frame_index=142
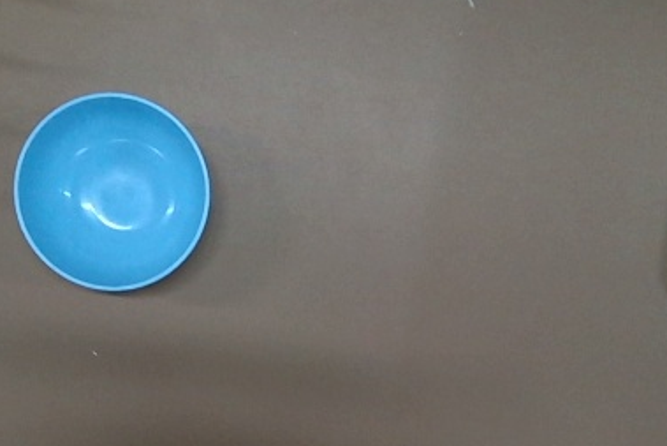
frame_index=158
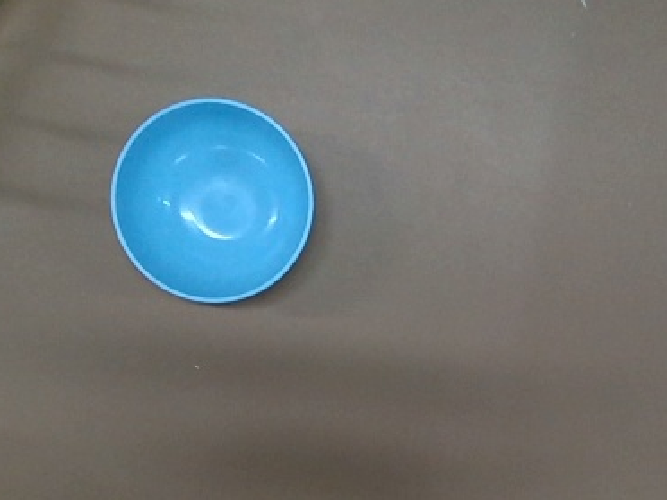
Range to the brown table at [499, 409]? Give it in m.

0.529

